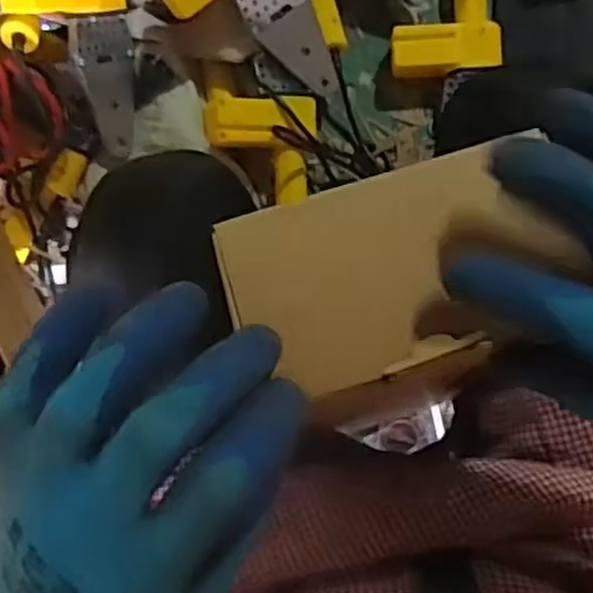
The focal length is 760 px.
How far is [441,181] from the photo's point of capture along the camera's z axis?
0.899 feet

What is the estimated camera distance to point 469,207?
0.906 feet

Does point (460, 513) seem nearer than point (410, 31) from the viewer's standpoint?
Yes

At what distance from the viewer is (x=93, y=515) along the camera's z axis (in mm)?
225

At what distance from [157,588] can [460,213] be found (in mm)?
162

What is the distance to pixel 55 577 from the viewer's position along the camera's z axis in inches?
8.91

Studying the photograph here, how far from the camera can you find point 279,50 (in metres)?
0.777

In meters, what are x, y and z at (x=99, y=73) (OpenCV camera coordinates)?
(-0.192, -0.218, 0.748)

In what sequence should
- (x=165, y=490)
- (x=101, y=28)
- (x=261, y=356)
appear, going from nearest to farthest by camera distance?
(x=165, y=490), (x=261, y=356), (x=101, y=28)

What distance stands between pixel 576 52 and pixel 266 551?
2.195 feet

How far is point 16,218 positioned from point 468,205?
645 mm

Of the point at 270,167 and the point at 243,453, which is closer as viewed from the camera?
the point at 243,453

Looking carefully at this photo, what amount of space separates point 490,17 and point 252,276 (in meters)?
0.662

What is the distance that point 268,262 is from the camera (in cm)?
27.0

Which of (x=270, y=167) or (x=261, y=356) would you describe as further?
(x=270, y=167)

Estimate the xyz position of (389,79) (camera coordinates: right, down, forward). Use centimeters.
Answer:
(10.4, -24.1, 84.4)

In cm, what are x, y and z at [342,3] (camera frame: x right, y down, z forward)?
(5.0, -31.9, 82.7)

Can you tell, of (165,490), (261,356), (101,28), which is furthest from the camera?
(101,28)

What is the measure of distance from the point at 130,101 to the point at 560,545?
23.65 inches

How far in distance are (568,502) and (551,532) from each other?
0.019 meters

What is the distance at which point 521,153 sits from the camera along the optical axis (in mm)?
240

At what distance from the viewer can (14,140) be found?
757mm

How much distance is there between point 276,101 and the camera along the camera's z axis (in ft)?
2.535
